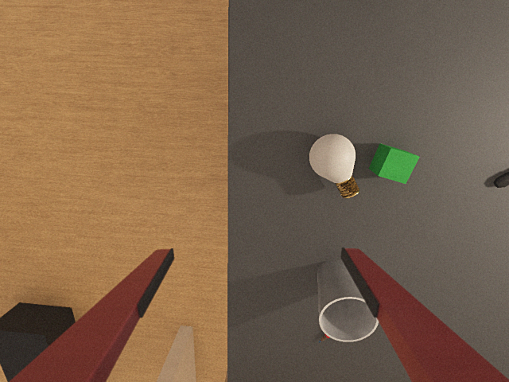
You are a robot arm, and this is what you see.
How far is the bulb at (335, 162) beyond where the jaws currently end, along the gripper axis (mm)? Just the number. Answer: 211
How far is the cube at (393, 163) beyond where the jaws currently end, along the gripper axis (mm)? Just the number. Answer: 226
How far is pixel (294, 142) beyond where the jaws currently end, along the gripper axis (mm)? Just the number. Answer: 272
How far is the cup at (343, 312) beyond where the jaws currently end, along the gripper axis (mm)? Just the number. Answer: 218
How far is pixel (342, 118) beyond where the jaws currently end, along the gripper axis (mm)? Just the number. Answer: 266
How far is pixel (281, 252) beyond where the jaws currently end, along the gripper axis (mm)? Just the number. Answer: 279
